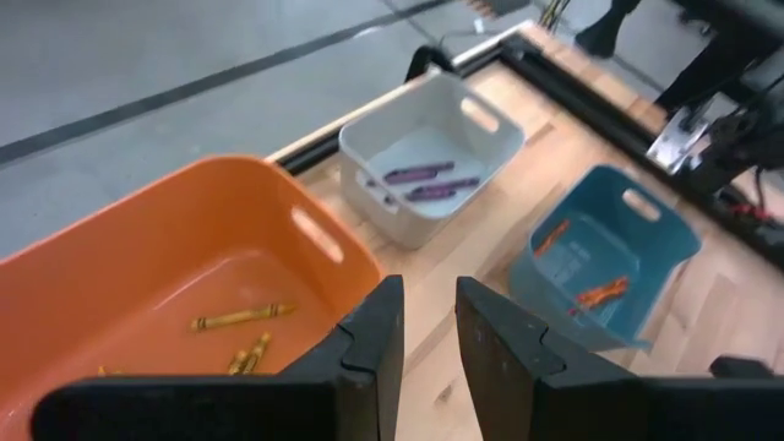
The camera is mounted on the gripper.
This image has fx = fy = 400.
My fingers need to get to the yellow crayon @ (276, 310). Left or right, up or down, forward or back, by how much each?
121 mm left, 144 mm down, 219 mm forward
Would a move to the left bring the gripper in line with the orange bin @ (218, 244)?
Yes
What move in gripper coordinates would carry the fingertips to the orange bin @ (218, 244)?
174 mm left, 86 mm down, 239 mm forward
